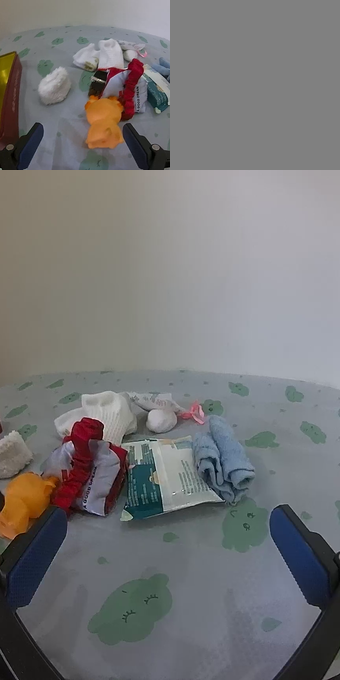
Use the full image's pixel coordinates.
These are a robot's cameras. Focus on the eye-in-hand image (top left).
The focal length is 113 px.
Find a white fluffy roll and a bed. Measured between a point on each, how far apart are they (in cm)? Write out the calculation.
White fluffy roll: pixel (54, 88), depth ≈ 18.5 cm
Bed: pixel (66, 117), depth ≈ 19.1 cm
Offset in the image plane ≈ 5.3 cm
Depth offset = 19.1 - 18.5 = 0.6 cm
Distance = √(offset in the image plane² + depth offset²) = √(5.3² + 0.6²) = 5.3 cm
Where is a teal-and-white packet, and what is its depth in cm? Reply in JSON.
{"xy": [158, 89], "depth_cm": 20.8}
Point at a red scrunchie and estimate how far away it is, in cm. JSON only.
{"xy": [131, 91], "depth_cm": 19.1}
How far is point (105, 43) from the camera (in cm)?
24.6
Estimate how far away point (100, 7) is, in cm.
40.4
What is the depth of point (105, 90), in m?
0.186
